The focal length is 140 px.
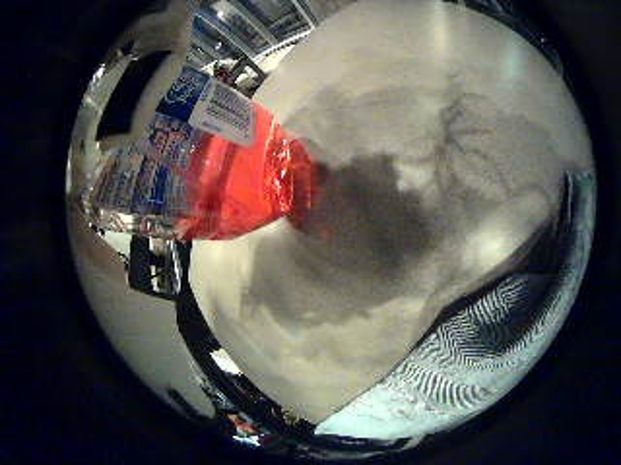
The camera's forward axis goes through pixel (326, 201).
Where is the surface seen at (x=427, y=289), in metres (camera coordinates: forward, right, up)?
(0.064, 0.056, -0.056)

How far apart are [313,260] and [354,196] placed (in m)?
0.054

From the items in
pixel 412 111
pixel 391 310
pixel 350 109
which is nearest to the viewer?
pixel 391 310

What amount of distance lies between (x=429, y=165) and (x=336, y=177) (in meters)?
0.064

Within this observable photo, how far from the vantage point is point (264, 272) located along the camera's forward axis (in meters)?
0.116

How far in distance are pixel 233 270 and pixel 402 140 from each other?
0.691 feet

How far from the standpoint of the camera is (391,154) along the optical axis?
0.308 feet

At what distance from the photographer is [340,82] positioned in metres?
0.136

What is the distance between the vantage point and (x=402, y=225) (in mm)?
80

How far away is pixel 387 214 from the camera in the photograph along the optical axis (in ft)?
0.282

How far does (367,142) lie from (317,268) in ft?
0.324

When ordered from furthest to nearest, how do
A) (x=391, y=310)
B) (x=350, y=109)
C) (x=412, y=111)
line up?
(x=350, y=109) → (x=412, y=111) → (x=391, y=310)

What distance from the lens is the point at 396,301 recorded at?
6.9cm

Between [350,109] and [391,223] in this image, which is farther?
[350,109]

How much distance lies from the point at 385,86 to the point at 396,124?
0.049 meters

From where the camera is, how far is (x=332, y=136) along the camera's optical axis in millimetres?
119

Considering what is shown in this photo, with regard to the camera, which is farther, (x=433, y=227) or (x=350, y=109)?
(x=350, y=109)

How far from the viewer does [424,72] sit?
0.095 metres

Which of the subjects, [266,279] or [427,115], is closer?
[427,115]

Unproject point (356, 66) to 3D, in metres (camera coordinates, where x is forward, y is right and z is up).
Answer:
(0.134, 0.029, 0.145)

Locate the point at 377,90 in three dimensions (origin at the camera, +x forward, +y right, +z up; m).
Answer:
(0.112, 0.042, 0.093)

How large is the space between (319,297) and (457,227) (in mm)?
100

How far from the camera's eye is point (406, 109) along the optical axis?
0.314ft
